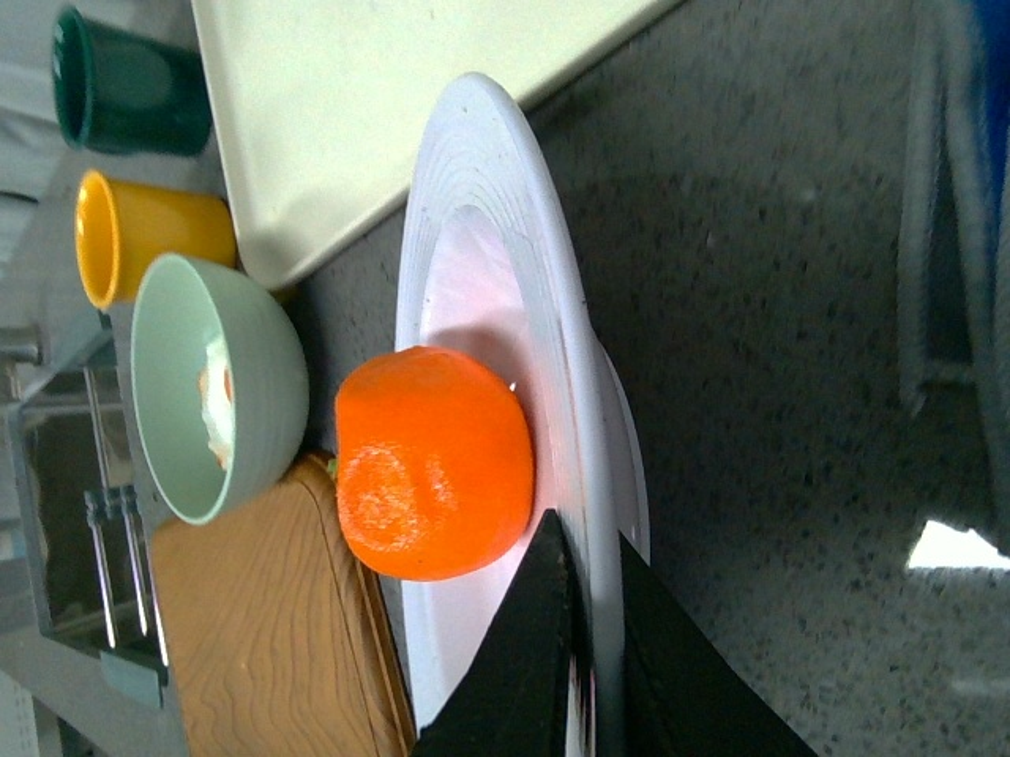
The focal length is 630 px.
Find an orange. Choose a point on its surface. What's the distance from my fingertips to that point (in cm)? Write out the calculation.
Where the fingertips would meet: at (554, 527), depth ≈ 10.0 cm
Orange: at (436, 462), depth ≈ 14.3 cm
Forward = object depth - fingertip depth = 14.3 - 10.0 = 4.3 cm
Right of the fingertips ≈ -2.4 cm
Down from the fingertips ≈ -0.5 cm
Total distance = sqrt(forward^2 + right^2 + down^2) = sqrt(4.3^2 + (-2.4)^2 + (-0.5)^2) = 4.9 cm
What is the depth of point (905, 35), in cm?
13.6
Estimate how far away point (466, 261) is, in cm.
17.7
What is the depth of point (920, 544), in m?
0.143
